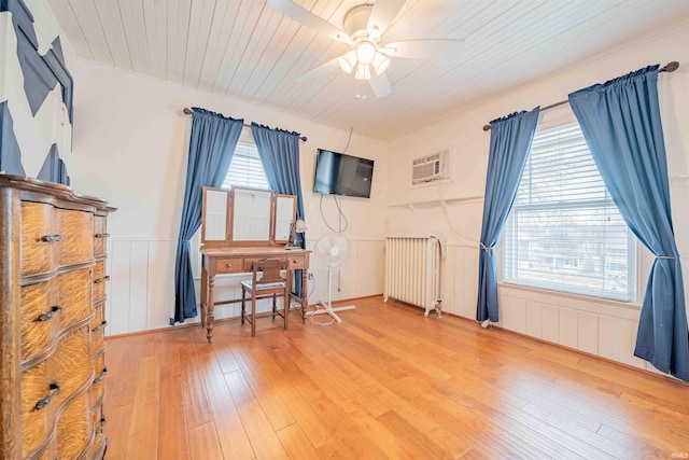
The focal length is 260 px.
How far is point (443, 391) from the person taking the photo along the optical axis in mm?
1681

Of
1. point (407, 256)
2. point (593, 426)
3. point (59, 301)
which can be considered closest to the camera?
point (59, 301)

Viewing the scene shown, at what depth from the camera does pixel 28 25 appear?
1.54 metres

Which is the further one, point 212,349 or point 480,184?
point 480,184

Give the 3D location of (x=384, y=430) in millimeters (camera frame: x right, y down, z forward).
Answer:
(206, 1024, 1354)

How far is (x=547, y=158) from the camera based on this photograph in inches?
98.5

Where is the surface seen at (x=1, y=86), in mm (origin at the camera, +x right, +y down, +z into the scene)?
(-1735, -725, 1341)

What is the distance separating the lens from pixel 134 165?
2.49 m

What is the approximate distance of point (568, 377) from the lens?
1.87 meters

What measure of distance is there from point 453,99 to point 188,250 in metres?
3.17

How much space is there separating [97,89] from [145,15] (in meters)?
1.02

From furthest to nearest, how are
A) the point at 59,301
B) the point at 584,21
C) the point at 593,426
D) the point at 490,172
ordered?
the point at 490,172, the point at 584,21, the point at 593,426, the point at 59,301

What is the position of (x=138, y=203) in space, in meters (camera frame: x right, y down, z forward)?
(-1.95, -0.25, 2.51)

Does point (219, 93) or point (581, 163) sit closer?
point (581, 163)

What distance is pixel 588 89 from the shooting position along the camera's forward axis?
84.8 inches

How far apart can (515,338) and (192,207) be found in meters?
3.40

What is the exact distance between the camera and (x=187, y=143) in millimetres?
2711

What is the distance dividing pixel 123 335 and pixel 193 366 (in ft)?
3.37

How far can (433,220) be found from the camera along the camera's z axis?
3480 millimetres

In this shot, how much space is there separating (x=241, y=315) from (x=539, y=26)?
3565 mm

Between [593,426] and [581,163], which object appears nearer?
[593,426]

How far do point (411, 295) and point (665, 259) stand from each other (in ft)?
7.19

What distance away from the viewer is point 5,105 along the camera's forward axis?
1.38 m
